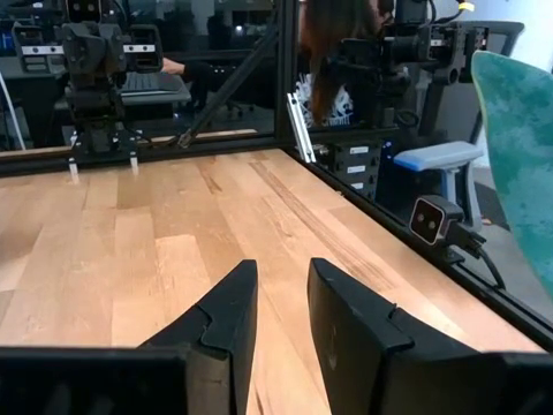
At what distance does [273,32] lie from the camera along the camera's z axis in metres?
0.69

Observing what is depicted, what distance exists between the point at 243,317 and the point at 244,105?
780mm

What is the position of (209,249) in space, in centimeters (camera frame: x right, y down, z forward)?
(-7.8, 4.9, 42.5)

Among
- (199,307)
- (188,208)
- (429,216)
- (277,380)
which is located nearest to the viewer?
(199,307)

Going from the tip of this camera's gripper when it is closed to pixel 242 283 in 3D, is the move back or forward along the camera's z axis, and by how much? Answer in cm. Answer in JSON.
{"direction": "back", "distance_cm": 2.4}

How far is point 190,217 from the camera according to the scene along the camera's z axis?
1.632ft

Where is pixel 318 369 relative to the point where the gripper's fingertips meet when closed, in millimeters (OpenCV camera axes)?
(29, 100, 168)

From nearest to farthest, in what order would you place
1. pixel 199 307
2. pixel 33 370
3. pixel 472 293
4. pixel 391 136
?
1. pixel 33 370
2. pixel 199 307
3. pixel 472 293
4. pixel 391 136

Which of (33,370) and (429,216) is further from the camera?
(429,216)

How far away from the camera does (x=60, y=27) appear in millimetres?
457

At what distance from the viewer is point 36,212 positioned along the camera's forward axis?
1.636ft

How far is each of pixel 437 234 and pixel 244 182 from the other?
12.23 inches

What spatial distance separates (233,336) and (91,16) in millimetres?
577

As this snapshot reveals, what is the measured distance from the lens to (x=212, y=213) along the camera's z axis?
51.0cm

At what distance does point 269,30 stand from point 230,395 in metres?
0.73

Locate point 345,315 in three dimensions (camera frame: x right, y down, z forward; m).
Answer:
(0.014, 0.022, 0.076)

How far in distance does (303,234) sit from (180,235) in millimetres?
151

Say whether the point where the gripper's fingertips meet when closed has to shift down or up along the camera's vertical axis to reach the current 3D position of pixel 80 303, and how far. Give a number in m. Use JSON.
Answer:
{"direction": "down", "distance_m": 0.070}

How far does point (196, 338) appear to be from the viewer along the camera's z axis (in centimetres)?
6.0

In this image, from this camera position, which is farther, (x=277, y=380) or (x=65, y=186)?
(x=65, y=186)

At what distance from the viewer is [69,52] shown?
45.5 centimetres

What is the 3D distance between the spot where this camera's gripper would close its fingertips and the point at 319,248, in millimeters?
329

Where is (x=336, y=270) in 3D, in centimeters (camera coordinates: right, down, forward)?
(1.5, 1.6, 9.8)

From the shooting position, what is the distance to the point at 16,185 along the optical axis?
590 millimetres

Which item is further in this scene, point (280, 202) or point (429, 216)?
point (280, 202)

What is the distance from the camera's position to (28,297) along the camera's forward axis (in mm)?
337

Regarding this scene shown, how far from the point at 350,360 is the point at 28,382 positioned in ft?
0.19
